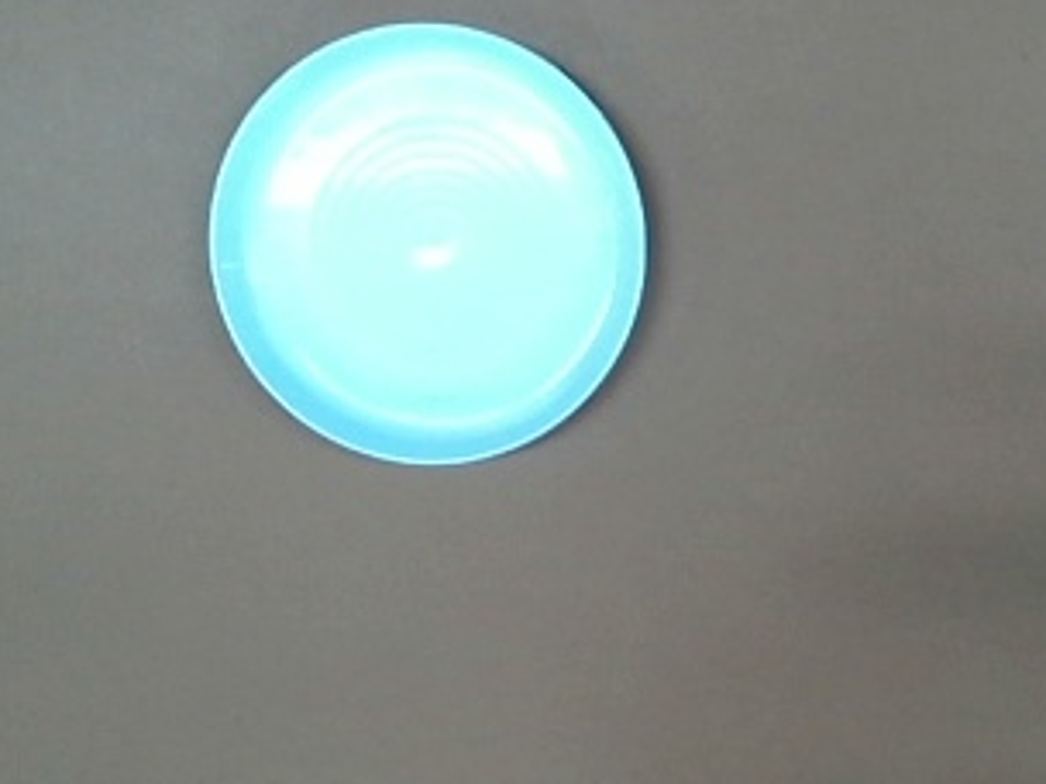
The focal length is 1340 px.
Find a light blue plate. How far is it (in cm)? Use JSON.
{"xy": [428, 214], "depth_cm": 57.6}
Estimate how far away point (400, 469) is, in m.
0.596
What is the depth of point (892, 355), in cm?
58.5
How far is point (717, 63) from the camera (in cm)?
57.0
